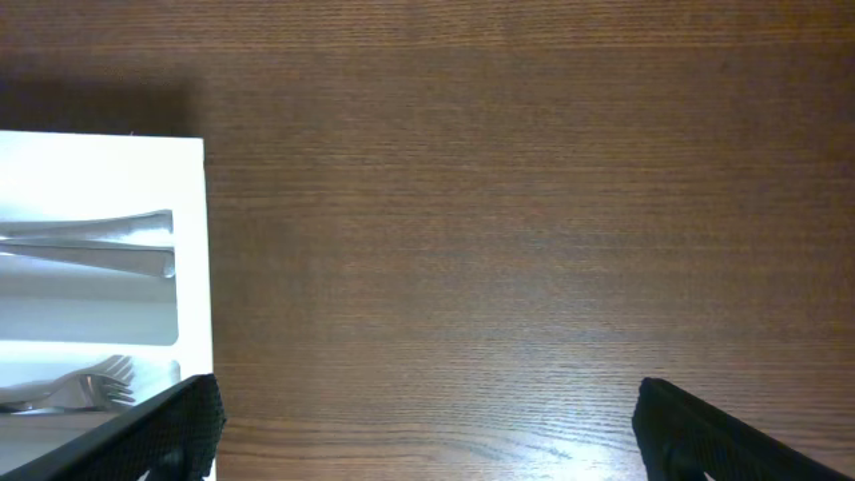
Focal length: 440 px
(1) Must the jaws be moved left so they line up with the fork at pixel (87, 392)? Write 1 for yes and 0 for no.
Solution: 1
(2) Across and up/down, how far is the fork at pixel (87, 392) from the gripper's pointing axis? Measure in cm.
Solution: left: 22.7 cm; down: 14.2 cm
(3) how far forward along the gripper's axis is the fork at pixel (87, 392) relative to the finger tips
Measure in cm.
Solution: 14.6 cm
